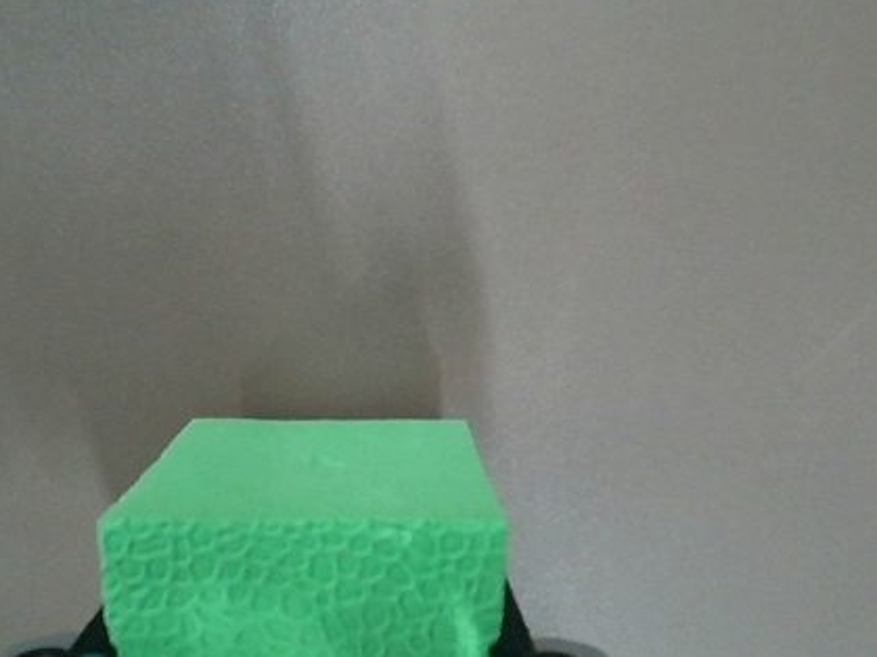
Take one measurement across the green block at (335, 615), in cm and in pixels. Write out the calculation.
Actual size ≈ 5.9 cm
Opposite edges: (105, 615), (499, 615)
Size in the image = 499 - 105 = 394 px
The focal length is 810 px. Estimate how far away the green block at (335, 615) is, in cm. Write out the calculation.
Depth = focal length · actual size / size in the image = 810 · 5.9 / 394 = 12.1 cm
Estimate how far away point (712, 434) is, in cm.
19.5
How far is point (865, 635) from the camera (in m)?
0.205
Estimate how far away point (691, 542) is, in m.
0.198
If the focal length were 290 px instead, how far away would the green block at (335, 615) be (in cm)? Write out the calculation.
Depth = focal length · actual size / size in the image = 290 · 5.9 / 394 = 4.3 cm
